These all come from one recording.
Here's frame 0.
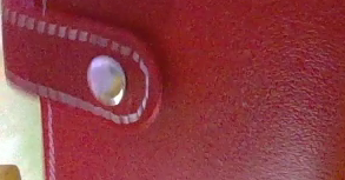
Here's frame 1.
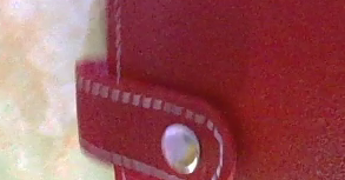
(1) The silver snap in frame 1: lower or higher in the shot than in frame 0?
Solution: Lower.
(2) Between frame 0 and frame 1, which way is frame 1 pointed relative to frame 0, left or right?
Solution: Left.
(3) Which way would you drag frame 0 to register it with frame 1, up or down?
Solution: Down.
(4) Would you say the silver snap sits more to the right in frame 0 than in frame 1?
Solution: No.
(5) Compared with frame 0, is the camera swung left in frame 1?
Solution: Yes.
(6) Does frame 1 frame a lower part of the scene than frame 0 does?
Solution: No.
